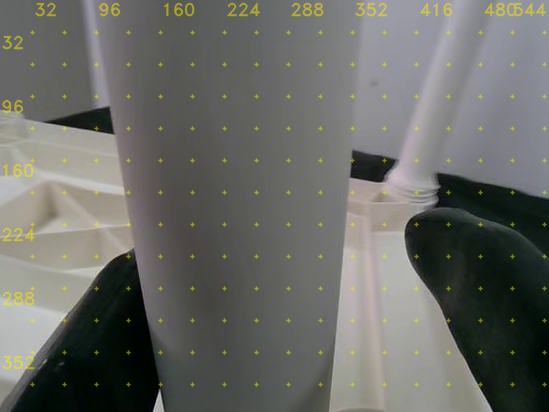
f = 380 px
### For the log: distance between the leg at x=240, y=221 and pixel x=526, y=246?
5.4 cm

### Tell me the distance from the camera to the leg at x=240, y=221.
5.8 cm

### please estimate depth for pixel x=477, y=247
7.4 cm

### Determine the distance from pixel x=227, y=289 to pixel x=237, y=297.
0.2 cm

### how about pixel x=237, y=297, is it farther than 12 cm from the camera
no

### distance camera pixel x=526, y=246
7.2 cm

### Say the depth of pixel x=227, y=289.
6.1 cm

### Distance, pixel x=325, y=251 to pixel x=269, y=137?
2.3 cm

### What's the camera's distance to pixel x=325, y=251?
6.7 cm

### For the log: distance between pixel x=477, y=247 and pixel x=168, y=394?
6.5 cm

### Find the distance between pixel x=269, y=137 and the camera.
5.6 cm

